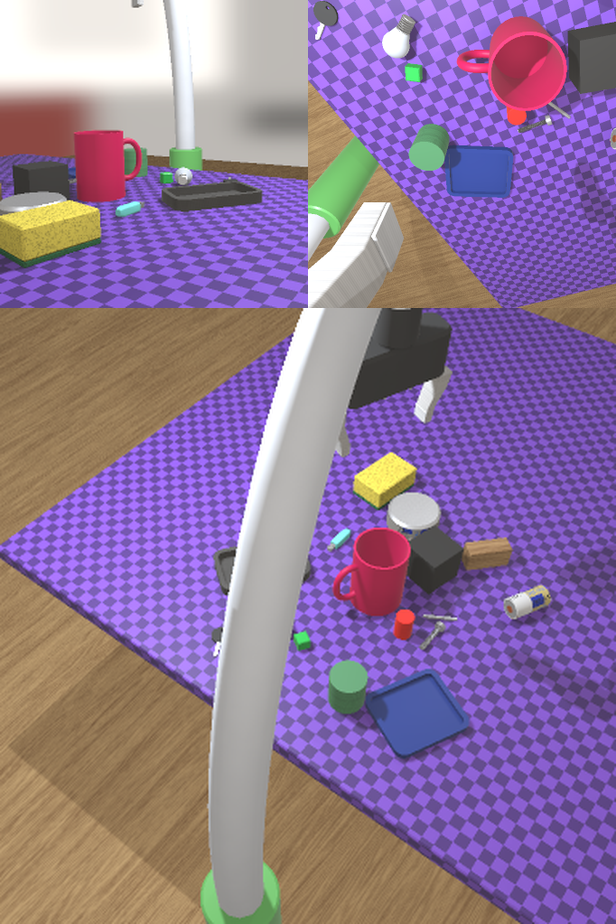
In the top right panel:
Find the left/right offset of the cube @ column 602, row 56 relative to the tips of the gripper. Report lengths in cm.
Answer: Right by 10.1 centimetres
How much reach is still needed along the approach axis to get level with the bulb @ column 399, row 38 (cm)?
Answer: 27.9 centimetres
Forward distance along the gripper's axis, fingertips to the cylinder @ column 516, row 115 (cm)?
Answer: 26.7 centimetres
